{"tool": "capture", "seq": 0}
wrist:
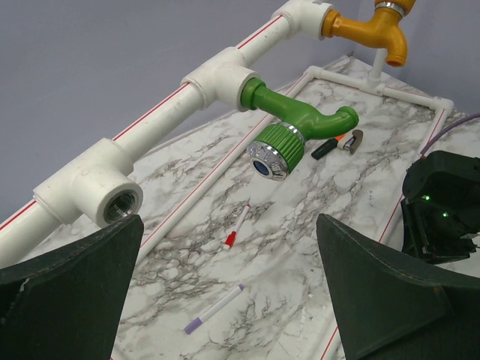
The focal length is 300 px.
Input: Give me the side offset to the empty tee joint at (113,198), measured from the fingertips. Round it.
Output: left by 0.08m
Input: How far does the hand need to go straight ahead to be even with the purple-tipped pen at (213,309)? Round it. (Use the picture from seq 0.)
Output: 0.08m
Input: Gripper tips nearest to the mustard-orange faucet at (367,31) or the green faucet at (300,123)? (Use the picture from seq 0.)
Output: the green faucet
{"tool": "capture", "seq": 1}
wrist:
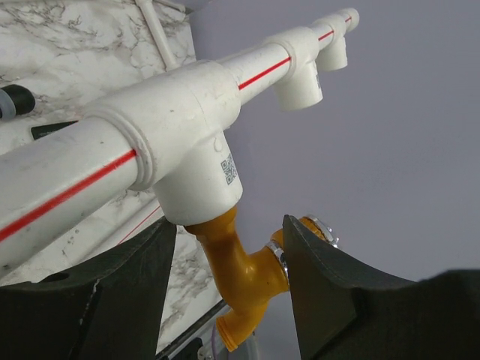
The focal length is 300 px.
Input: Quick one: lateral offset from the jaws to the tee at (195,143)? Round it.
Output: left by 0.01m
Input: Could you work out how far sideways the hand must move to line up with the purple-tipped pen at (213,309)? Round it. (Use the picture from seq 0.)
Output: left by 0.04m
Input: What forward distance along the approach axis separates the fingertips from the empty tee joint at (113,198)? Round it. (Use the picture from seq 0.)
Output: 0.04m
